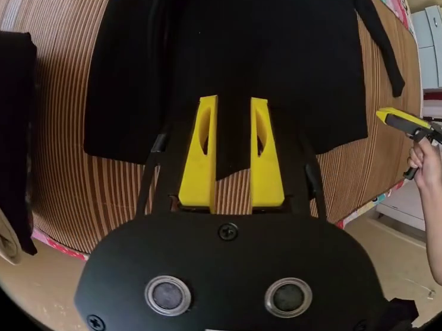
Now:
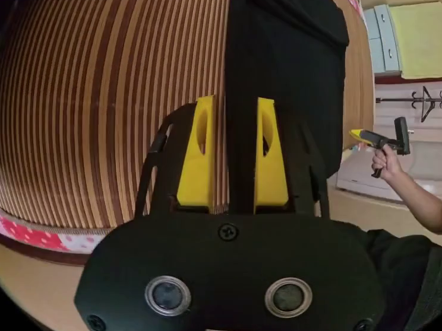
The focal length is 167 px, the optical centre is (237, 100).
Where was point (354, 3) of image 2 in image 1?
[401, 13]
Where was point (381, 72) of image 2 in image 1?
[434, 88]
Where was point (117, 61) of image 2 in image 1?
[95, 180]
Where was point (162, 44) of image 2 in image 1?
[122, 167]
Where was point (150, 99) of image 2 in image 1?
[122, 205]
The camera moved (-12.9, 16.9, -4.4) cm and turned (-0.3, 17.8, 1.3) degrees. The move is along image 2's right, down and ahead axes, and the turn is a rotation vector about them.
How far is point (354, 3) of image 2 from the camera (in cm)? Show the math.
Match in image 1: (401, 13)
Lens distortion: too large to triangulate
Estimated depth: about 89.4 cm
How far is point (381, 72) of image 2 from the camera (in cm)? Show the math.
Match in image 1: (434, 88)
Lens distortion: too large to triangulate
Estimated depth: about 165.2 cm
